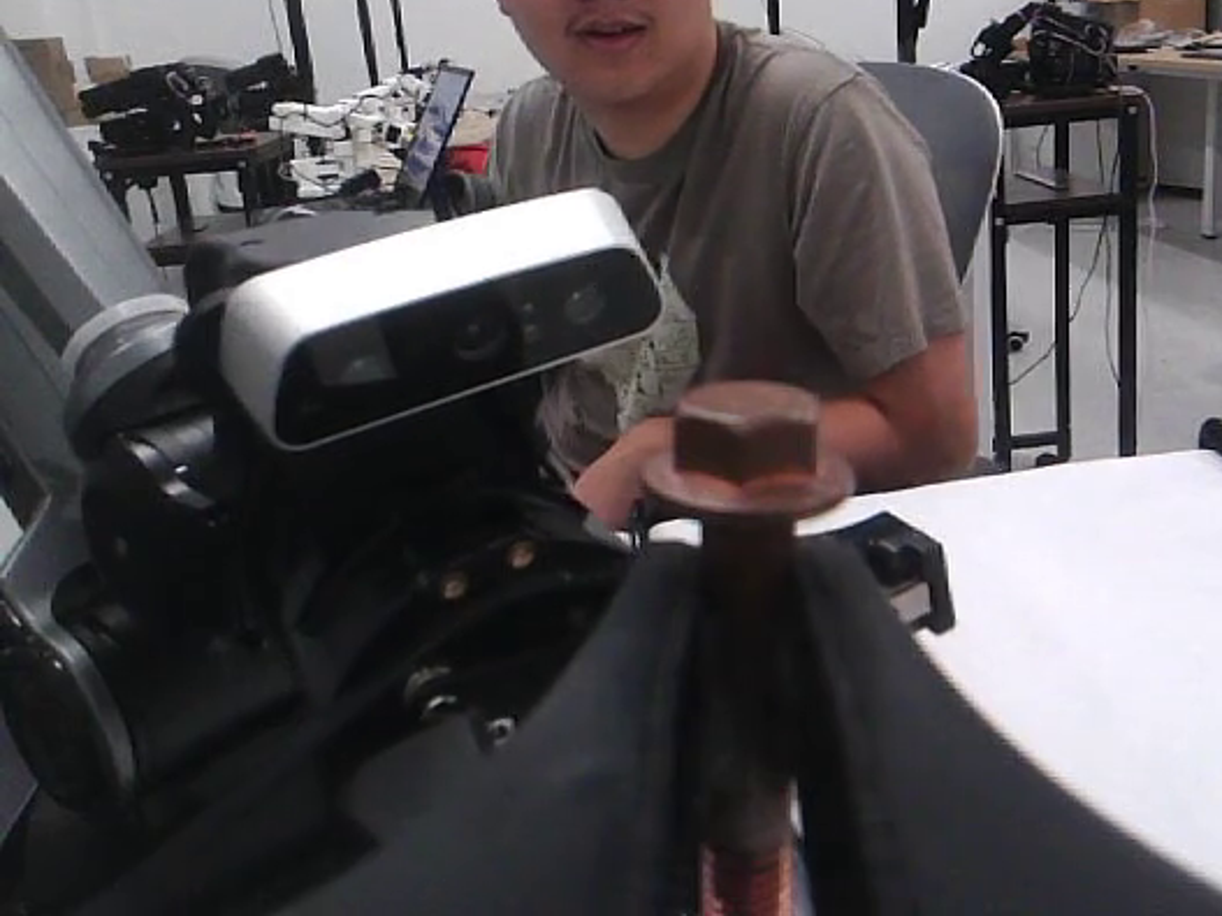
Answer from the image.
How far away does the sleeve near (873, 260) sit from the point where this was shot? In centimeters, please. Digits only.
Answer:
77.2
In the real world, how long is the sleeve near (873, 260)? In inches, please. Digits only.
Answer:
7.6
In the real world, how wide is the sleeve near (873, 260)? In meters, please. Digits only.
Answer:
0.108
